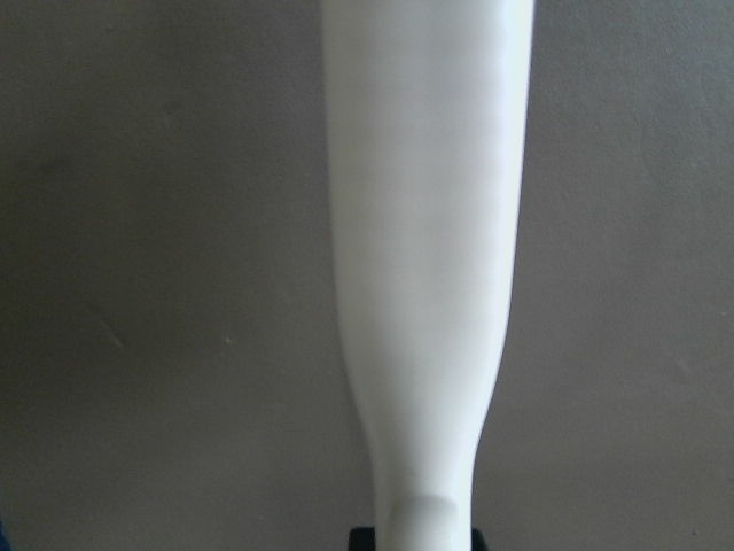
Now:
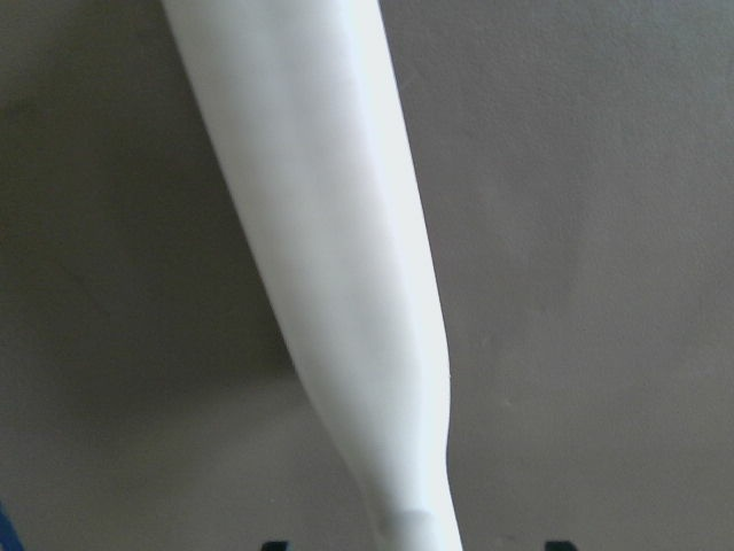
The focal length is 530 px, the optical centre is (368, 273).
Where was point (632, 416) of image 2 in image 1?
[582, 433]
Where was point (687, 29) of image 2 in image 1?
[608, 108]
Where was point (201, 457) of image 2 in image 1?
[195, 477]
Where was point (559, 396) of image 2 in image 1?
[518, 415]
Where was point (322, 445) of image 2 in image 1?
[308, 464]
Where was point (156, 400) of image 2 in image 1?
[157, 422]
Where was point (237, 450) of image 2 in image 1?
[230, 470]
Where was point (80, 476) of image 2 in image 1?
[80, 498]
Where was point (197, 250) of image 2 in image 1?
[201, 286]
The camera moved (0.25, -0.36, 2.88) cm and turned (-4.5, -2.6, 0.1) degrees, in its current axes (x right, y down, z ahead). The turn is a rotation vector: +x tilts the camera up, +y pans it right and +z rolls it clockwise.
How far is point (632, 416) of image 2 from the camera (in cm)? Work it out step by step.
Match in image 1: (582, 433)
Lens distortion: small
With the camera's turn undone = (582, 433) rotated by (4.5, 2.6, -0.1) degrees = (606, 391)
Disparity in x = 606 − 632 = -26 px
Pixels from centre = 606 − 368 = 238 px
Depth = (focal length × move right − pixels from centre × move ahead) / disparity = (530 × 0.25 − 238 × 2.88) / (-26) = (132.5 − 685.44) / (-26) = -552.94 / (-26) = 21.3 cm
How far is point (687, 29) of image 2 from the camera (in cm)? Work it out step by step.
Match in image 1: (608, 108)
Lens distortion: small
With the camera's turn undone = (608, 108) rotated by (4.5, 2.6, -0.1) degrees = (645, 56)
Disparity in x = 645 − 687 = -42 px
Pixels from centre = 645 − 368 = 277 px
Depth = (focal length × move right − pixels from centre × move ahead) / disparity = (530 × 0.25 − 277 × 2.88) / (-42) = (132.5 − 797.76) / (-42) = -665.26 / (-42) = 15.8 cm
